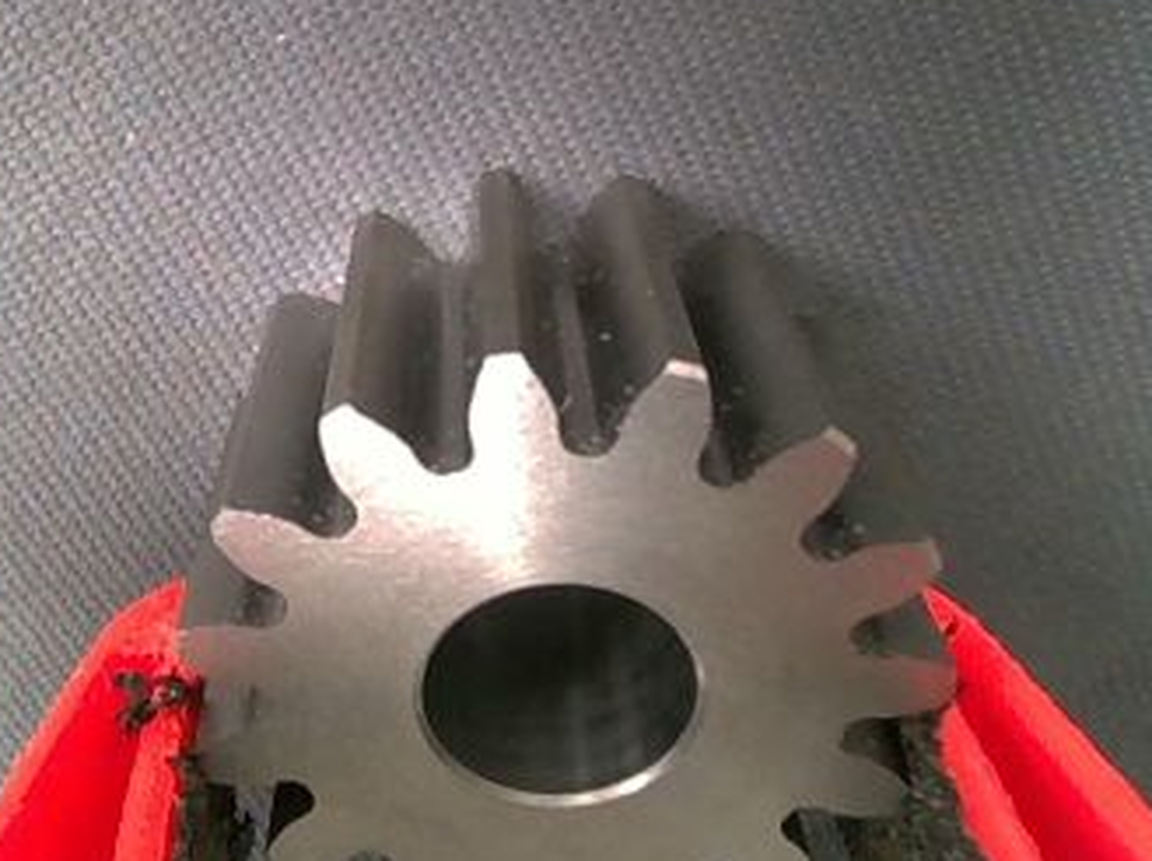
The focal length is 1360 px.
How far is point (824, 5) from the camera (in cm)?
8.0
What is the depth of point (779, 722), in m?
0.073
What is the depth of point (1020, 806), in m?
0.071
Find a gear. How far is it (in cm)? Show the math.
Pixel: (632, 649)
Edges: (209, 763), (827, 420)
Apparent size = √((827 − 209)² + (763 − 420)²) = 707 px
Physical size ≈ 3.9 cm
Distance = focal length × physical size / apparent size = 1360 × 3.9 / 707 = 7.5 cm
